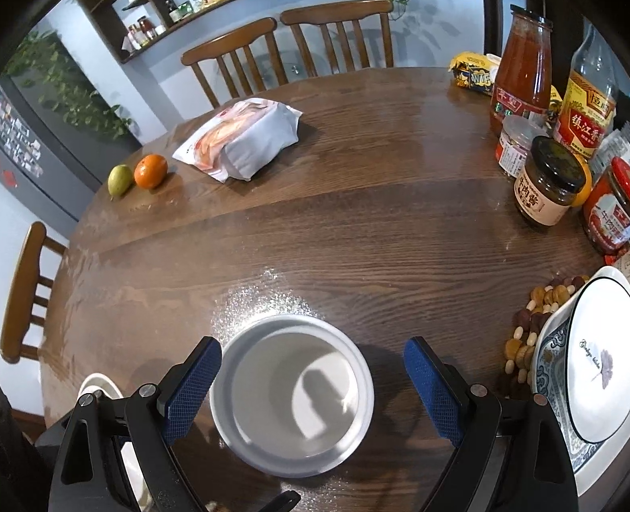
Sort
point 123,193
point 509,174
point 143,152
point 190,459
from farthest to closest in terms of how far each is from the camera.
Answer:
1. point 143,152
2. point 123,193
3. point 509,174
4. point 190,459

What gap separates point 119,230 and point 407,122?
0.47 metres

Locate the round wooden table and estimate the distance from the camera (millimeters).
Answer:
(356, 220), 210 millimeters

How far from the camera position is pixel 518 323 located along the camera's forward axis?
132mm

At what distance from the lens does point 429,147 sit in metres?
0.23

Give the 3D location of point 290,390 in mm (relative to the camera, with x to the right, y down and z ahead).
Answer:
(-17, 92, 152)

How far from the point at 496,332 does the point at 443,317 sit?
46 mm

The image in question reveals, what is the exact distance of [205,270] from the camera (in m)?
0.23

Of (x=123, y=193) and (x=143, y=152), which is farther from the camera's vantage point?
(x=143, y=152)

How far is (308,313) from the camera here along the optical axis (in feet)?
0.59

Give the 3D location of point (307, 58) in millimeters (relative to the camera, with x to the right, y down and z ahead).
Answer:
(-27, -802, 764)

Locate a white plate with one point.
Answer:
[600,357]

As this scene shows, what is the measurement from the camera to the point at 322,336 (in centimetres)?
11.5

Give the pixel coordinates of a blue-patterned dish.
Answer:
(548, 364)

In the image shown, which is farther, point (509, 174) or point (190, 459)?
point (509, 174)

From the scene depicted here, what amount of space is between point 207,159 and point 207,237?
0.09 meters

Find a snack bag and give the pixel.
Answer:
[239, 136]

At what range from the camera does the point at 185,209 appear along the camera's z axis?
0.931ft

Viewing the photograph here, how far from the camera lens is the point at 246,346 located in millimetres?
123

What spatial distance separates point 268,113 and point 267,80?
970mm

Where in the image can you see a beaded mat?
[533, 317]

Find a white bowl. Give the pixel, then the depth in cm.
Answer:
[291,392], 15.1 cm

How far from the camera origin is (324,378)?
6.02 inches
